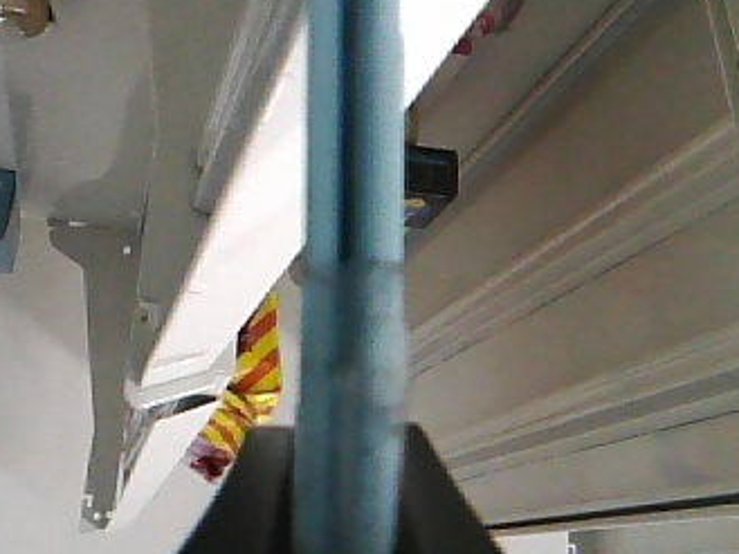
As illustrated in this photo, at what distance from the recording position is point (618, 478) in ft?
2.338

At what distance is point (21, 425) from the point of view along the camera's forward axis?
1.430 m

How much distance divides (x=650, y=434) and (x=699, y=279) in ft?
0.365

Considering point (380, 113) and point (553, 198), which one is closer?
point (380, 113)

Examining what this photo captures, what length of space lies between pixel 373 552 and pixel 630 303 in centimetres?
64.2

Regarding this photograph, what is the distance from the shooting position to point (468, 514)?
0.100 m

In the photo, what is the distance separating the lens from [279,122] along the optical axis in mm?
208

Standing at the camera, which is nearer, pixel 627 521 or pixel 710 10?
pixel 710 10

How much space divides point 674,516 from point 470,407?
0.391m

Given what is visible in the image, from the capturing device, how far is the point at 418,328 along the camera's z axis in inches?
45.35

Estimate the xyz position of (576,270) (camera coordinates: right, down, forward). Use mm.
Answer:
(146, -5, 784)

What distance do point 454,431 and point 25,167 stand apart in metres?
0.539

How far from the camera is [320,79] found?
0.295ft

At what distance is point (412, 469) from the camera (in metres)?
0.105

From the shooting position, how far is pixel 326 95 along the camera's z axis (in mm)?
89

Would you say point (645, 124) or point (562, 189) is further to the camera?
point (562, 189)

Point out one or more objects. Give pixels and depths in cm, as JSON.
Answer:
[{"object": "handle", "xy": [335, 70], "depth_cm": 8.9}]

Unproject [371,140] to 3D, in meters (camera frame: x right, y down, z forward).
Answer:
(0.000, -0.011, 0.089)
